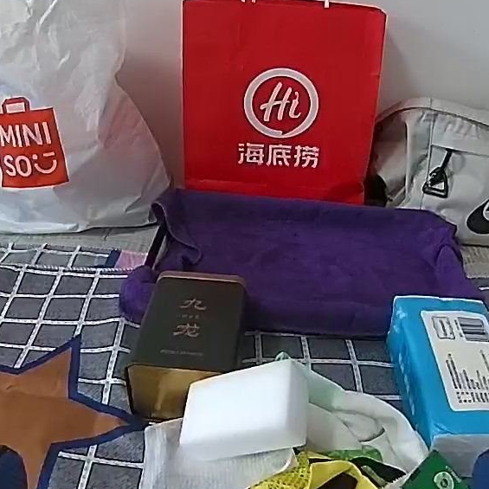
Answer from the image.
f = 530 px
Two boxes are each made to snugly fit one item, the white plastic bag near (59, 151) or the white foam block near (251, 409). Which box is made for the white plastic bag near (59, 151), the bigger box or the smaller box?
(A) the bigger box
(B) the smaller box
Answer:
A
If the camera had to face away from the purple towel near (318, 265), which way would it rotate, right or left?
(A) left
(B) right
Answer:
A
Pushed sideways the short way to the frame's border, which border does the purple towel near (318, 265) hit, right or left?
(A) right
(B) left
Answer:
A
